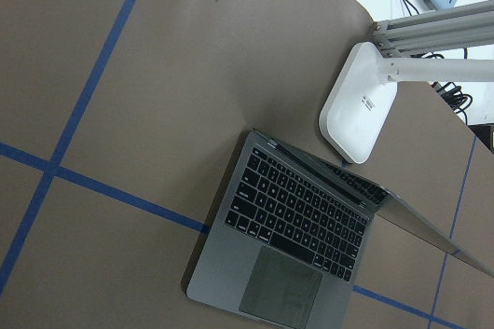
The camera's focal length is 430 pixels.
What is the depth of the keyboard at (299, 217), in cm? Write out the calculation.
True size: about 10.2 cm
Edges: (283, 252), (314, 186)
Size in pixels = sqrt((314 - 283)^2 + (252 - 186)^2) = 73 px
Distance = focal length * true size / size in pixels = 430 * 10.2 / 73 = 60.1 cm
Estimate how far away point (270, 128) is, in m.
0.565
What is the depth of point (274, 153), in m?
0.559
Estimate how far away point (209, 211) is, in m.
0.509
